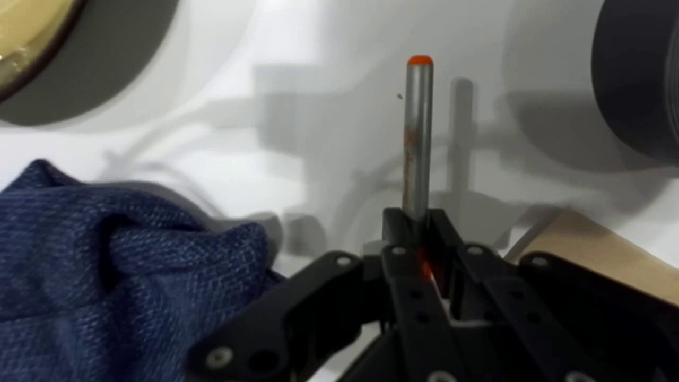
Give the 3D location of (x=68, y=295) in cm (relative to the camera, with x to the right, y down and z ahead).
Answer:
(-13.7, 5.1, 19.4)

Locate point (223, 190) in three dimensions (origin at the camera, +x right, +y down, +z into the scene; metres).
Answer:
(-0.072, -0.002, 0.233)

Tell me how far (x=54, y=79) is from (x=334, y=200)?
6.43 inches

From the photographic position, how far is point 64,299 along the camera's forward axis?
19.5cm

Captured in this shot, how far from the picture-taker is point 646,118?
0.190 m

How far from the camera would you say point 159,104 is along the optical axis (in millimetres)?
212

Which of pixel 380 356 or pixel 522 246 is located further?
pixel 522 246

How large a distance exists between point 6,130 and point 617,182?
1.176 feet

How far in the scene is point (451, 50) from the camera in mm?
210

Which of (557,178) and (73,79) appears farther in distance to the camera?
(557,178)

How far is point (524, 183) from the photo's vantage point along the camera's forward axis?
24.3 centimetres

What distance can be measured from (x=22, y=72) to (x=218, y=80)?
0.082 meters

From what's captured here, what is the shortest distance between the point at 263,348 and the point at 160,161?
0.171m

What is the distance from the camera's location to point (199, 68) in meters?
0.206

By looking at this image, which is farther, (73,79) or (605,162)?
(605,162)

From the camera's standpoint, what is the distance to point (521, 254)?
24.5 cm

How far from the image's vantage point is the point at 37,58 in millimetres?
160

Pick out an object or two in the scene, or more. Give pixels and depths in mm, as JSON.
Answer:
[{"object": "pen", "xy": [417, 138], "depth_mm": 153}]
